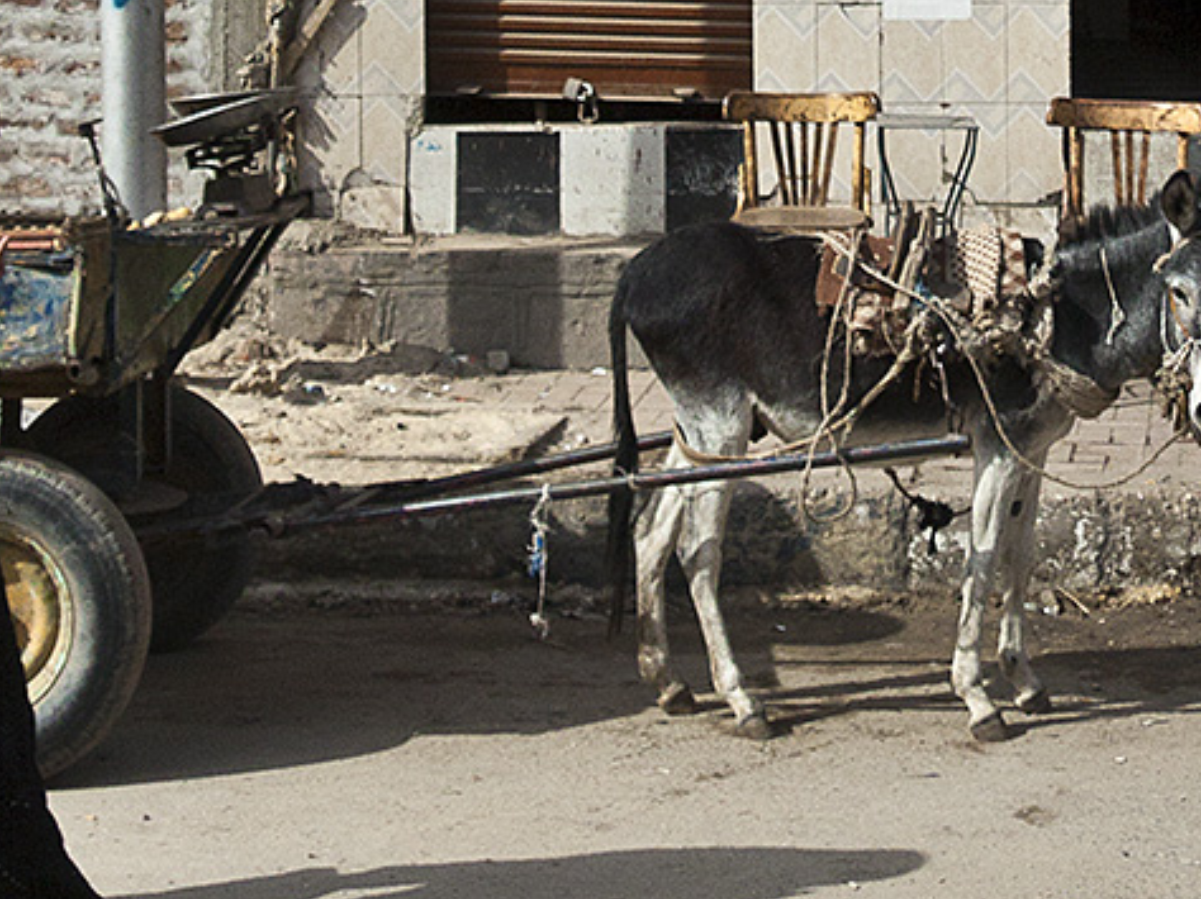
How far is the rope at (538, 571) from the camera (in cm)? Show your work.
Endpoints: (542, 484), (539, 638)
Real size ≈ 36.0 cm
Apparent size = √((542 - 539)² + (638 - 484)²) = 154 px
Focal length ≈ 2780 px
Distance = focal length × real size / apparent size = 2780 × 36.0 / 154 = 649.9 cm
